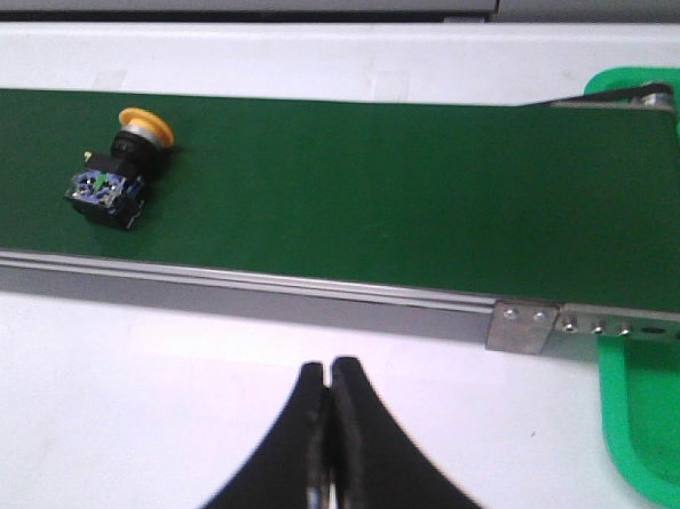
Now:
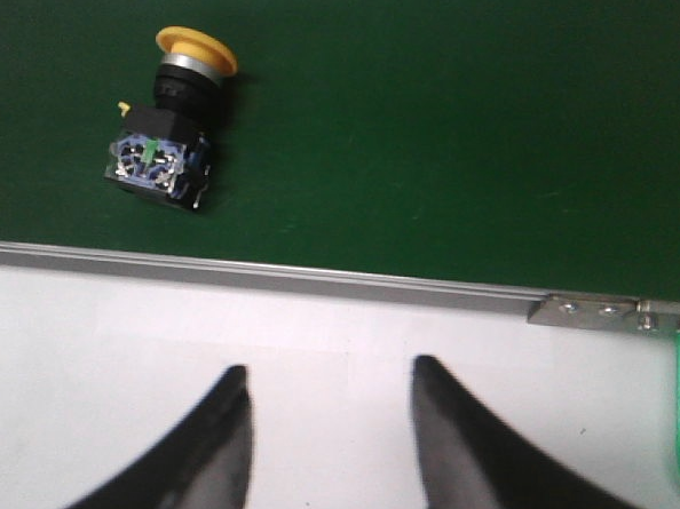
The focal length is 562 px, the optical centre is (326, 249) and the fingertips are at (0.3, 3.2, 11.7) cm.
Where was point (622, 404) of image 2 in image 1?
[562, 412]
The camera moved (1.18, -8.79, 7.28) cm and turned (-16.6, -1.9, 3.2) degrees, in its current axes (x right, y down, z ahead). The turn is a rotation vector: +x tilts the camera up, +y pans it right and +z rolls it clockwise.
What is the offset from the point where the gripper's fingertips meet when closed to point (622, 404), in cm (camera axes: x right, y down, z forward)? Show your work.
Match in image 1: (562, 412)
Lens distortion: small
Without the rotation = (562, 412) rotated by (16.6, 1.9, -3.2) degrees = (579, 233)
Parallax in y = 233 − 404 = -171 px
Pixels from centre = 233 − 249 = -16 px
Depth = (focal length × move down − pixels from centre × move ahead) / parallax = (562 × (-8.79) − (-16) × 7.28) / (-171) = (-4939.98 − (-116.48)) / (-171) = -4823.5 / (-171) = 28.2 cm
Right of the camera ≈ 14.7 cm
Down from the camera ≈ 7.7 cm
From the fingertips = (right, down, depth) − fingertips = (14.7, 7.7, 28.2) − (0.3, 3.2, 11.7) = (14.4, 4.5, 16.5) cm
Between the fingers? no
